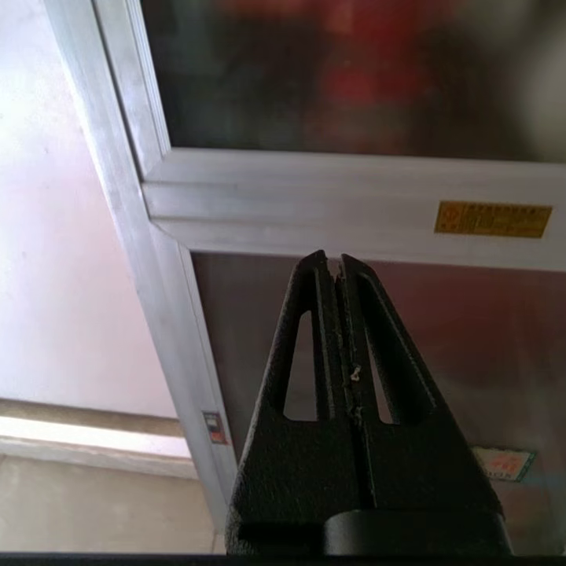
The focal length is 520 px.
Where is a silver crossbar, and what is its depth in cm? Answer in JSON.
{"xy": [413, 203], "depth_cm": 42.8}
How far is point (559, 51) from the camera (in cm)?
34.5
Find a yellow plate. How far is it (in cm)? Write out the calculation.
Location: (492, 219)
Edge pixels: (437, 216), (547, 222)
Span in the image = sqrt((547 - 437)**2 + (222 - 216)**2) = 110 px
Actual span ~ 8.7 cm
Distance from the camera = focal length * actual span / span in the image = 520 * 8.7 / 110 = 41.1 cm
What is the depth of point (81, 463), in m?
1.294
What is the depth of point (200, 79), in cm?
39.5
